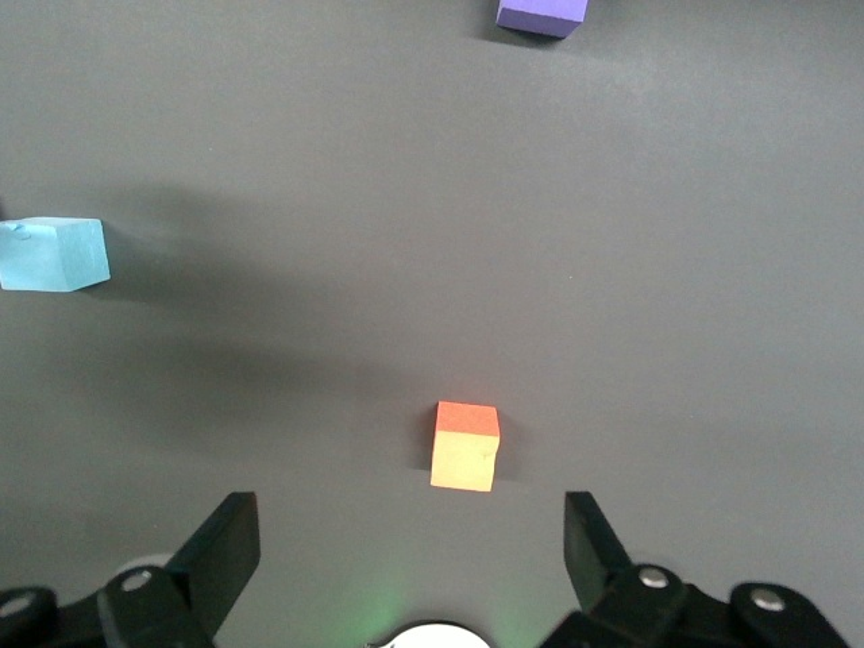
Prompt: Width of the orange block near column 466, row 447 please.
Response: about 6.0 cm

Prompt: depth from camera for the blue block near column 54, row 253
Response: about 45.2 cm

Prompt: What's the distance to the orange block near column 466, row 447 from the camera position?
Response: about 49.6 cm

